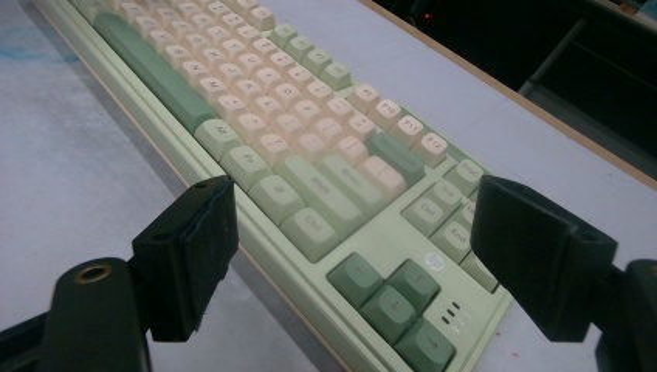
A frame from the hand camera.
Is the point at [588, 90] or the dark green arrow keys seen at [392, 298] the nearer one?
The dark green arrow keys seen at [392, 298].
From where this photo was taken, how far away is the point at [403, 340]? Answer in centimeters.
13.1 cm.
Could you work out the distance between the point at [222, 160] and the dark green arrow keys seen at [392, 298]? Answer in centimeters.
10.3 cm.
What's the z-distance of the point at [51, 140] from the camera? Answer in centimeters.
17.3 cm.
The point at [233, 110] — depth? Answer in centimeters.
18.5 cm.
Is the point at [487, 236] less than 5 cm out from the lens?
No.
